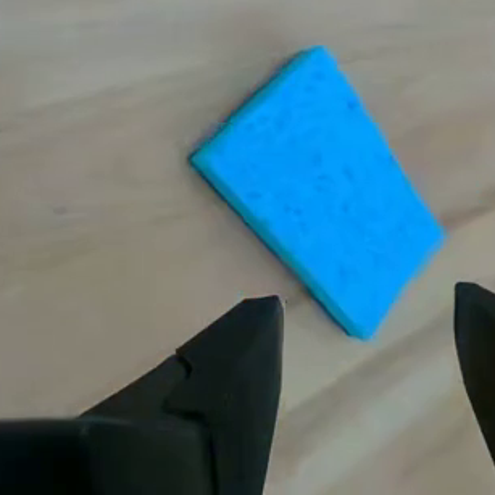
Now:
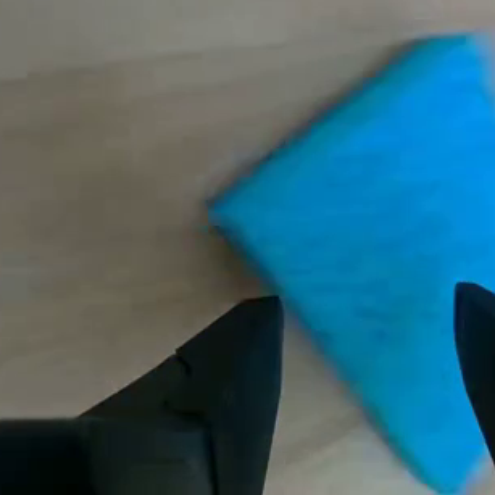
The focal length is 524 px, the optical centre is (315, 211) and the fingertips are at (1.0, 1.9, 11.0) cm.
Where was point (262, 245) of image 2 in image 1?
[227, 180]
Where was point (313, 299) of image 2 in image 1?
[265, 215]
